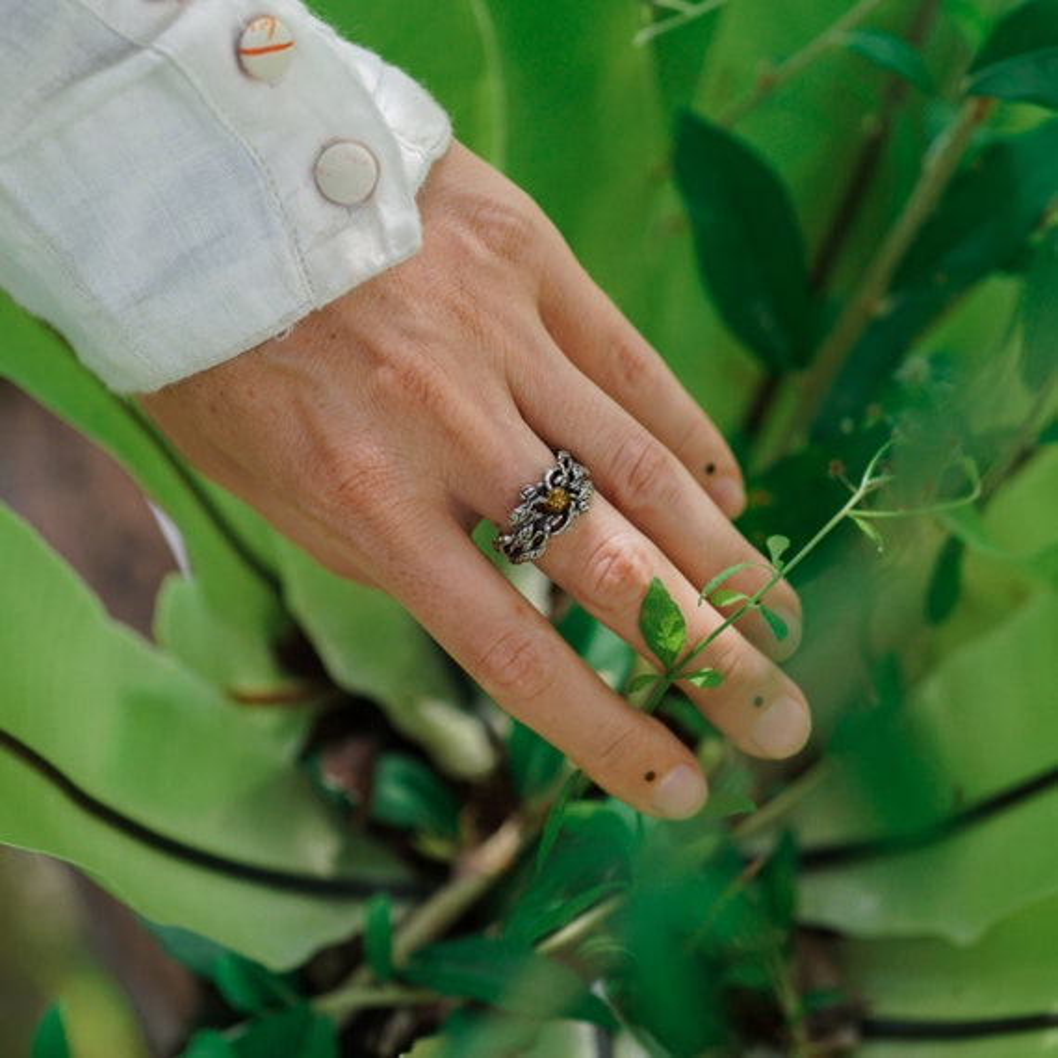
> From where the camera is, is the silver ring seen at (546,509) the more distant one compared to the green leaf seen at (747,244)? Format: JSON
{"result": false}
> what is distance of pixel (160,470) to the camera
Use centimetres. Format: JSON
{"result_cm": 48.6}
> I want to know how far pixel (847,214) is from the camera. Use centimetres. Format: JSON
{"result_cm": 50.3}
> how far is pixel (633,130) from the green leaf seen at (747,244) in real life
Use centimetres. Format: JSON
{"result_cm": 3.8}
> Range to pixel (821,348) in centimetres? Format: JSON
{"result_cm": 49.4}
